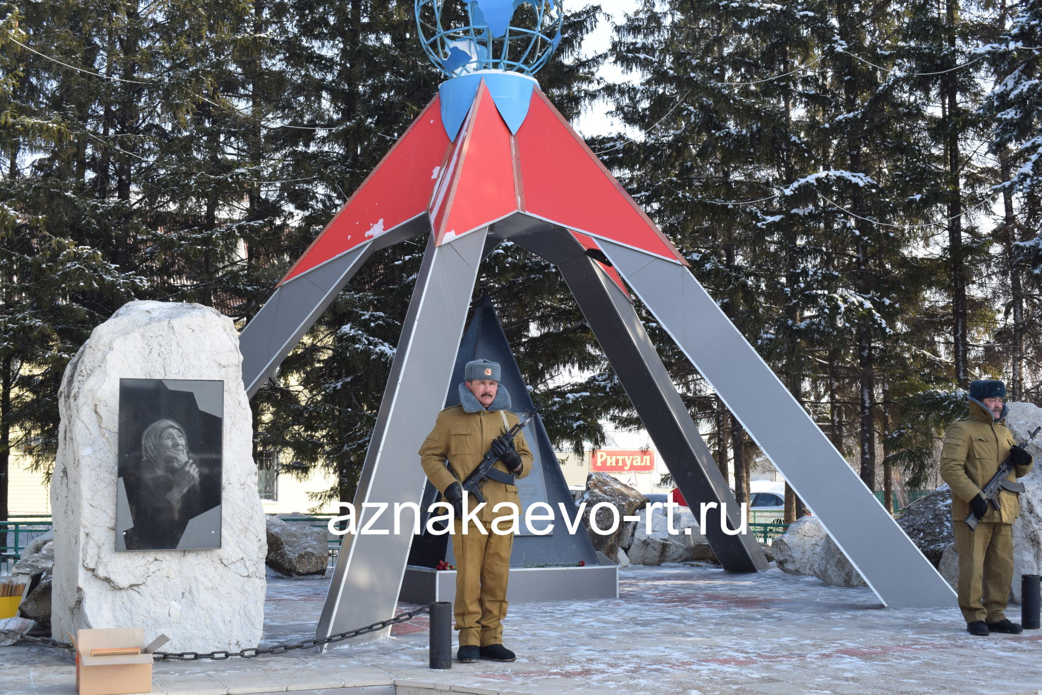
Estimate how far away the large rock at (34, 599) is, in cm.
716.8
